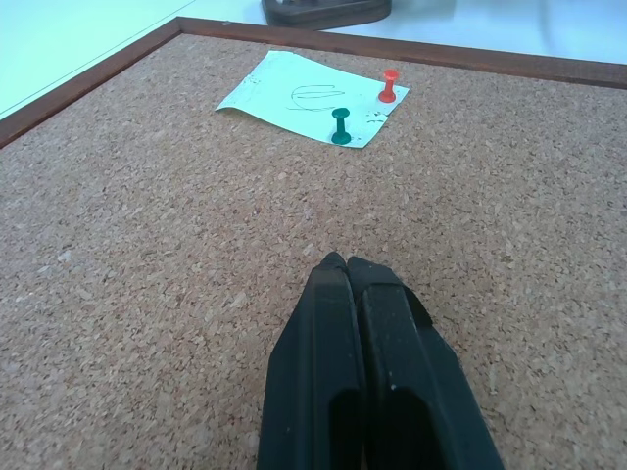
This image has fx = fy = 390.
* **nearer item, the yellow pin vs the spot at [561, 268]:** Can't see any yellow pin
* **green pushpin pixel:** [341, 128]
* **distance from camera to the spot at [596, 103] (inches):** 6.1
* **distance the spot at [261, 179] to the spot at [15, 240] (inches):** 3.4
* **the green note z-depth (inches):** 6.9
